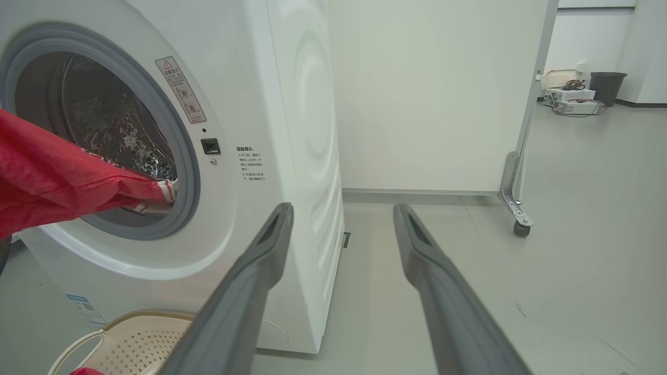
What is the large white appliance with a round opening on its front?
A washing machine
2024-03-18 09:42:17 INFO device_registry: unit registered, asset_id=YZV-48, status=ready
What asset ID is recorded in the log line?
YZV-48
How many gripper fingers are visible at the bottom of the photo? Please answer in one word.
Two
Distance from camera: which is greater, the surface at (183, 19) or the white partition at (442, 93)?
The white partition at (442, 93).
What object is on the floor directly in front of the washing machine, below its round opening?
A perforated beige basket
Please report the distance between the lens and the caster at (519, 227). Give it in cm. Roughly is fine.
81 cm.
